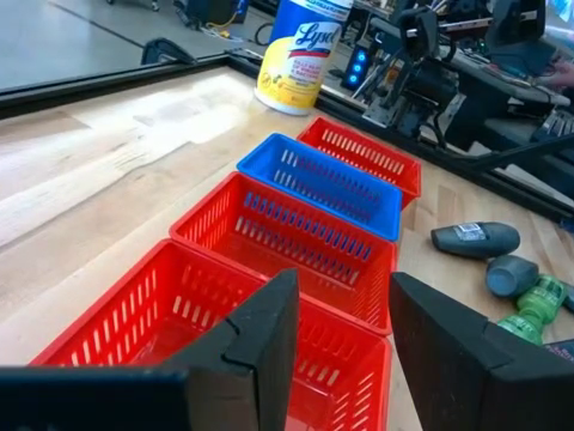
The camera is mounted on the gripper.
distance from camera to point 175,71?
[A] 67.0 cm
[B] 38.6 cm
A
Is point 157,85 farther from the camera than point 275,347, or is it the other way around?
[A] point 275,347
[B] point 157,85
B
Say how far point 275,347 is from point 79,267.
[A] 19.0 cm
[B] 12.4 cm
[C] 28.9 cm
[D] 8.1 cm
C
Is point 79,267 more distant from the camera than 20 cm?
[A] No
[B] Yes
B
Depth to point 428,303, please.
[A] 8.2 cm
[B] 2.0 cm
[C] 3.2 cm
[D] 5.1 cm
A
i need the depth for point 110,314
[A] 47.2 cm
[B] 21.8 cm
B
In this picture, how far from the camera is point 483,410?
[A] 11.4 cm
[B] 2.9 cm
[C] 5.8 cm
C
